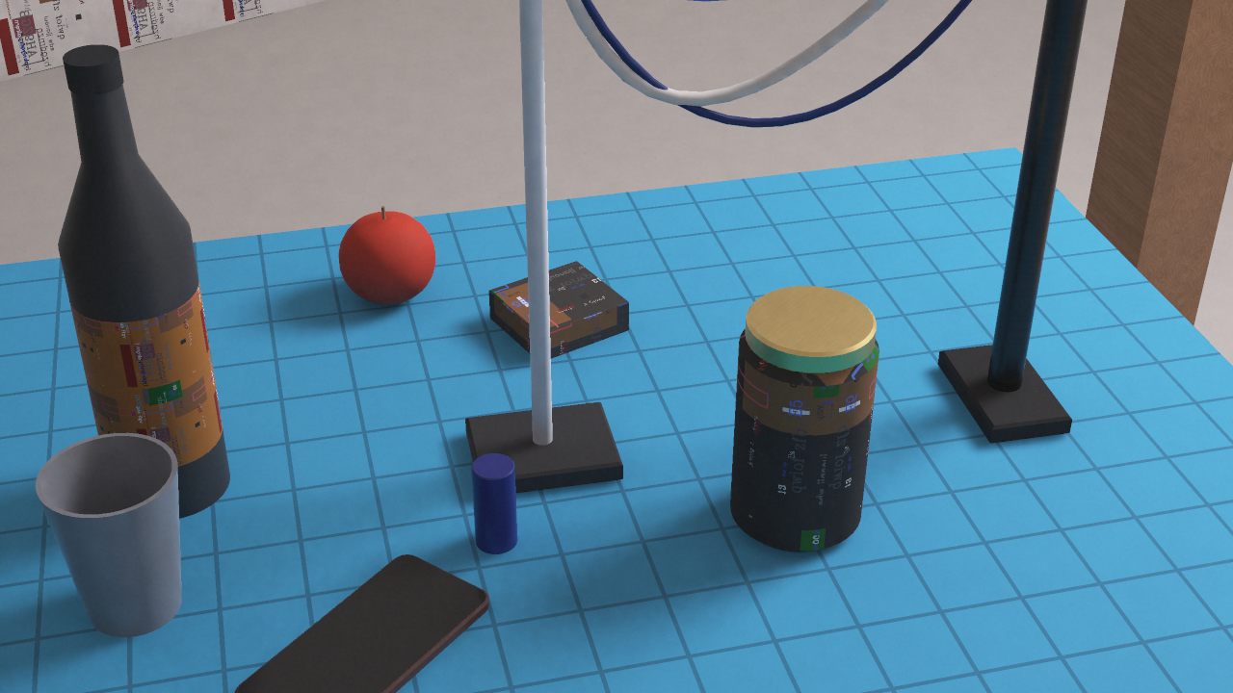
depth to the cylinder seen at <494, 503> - 99.1 centimetres.
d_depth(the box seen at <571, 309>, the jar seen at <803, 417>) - 24.8 centimetres.
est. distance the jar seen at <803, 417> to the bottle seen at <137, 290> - 39.3 centimetres.
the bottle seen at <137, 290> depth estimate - 94.8 centimetres.
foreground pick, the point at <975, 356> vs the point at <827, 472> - The point at <827, 472>.
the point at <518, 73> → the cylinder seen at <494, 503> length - 297.6 centimetres.
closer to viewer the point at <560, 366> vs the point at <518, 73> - The point at <560, 366>.
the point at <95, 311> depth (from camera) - 95.5 centimetres.
